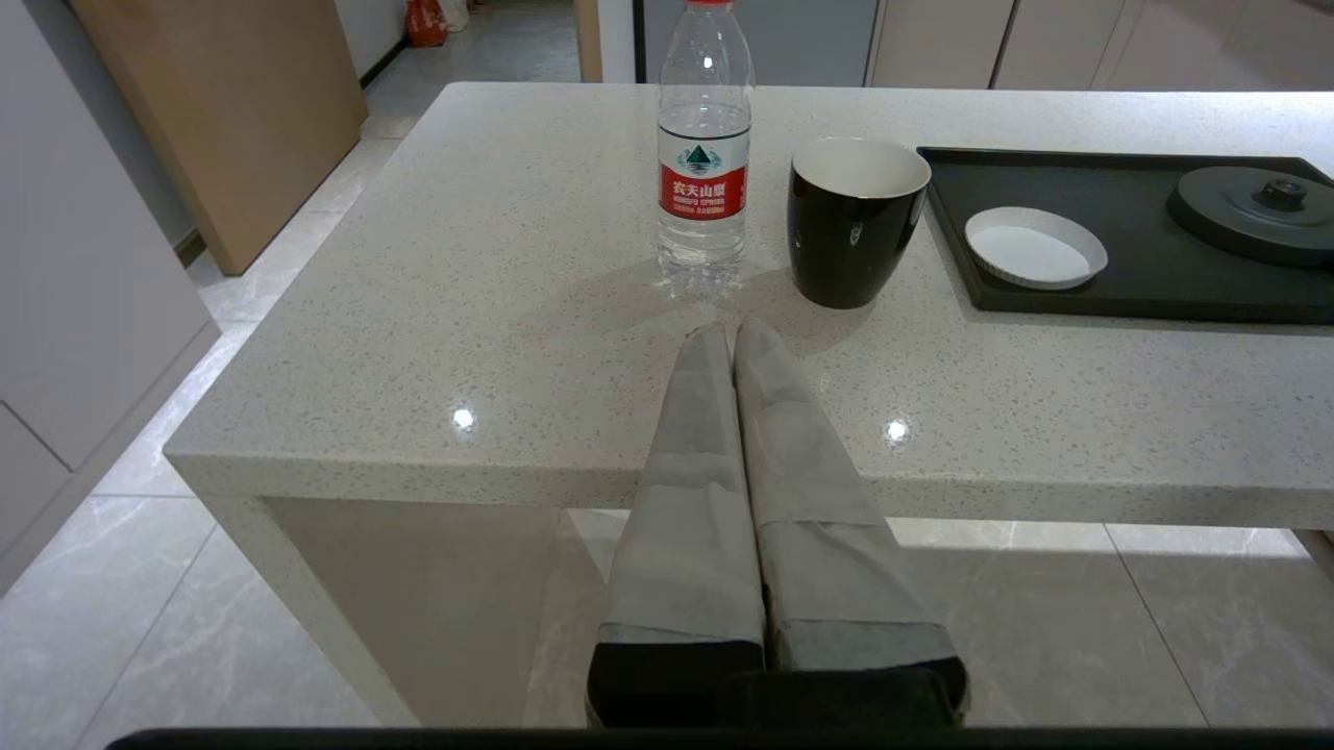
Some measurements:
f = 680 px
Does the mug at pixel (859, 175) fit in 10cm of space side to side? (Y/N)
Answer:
Y
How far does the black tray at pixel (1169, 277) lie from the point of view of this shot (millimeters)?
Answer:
roughly 516mm
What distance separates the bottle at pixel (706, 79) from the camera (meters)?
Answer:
roughly 0.415m
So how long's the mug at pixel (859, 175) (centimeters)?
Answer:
roughly 12.2cm
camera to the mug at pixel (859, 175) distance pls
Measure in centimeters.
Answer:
roughly 48.4cm
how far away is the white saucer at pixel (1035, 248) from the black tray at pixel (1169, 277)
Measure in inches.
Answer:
roughly 3.9in
